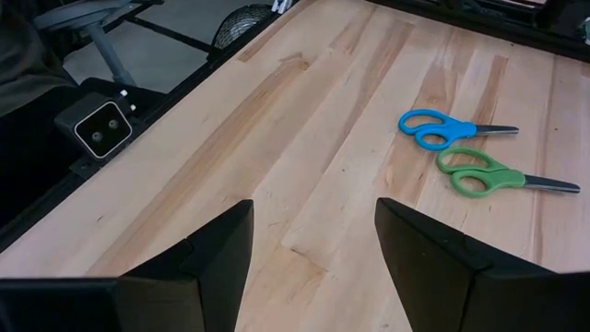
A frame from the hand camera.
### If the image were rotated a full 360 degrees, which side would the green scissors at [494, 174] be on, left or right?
right

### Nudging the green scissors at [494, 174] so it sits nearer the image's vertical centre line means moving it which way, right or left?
left

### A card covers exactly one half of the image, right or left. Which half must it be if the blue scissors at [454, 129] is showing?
left

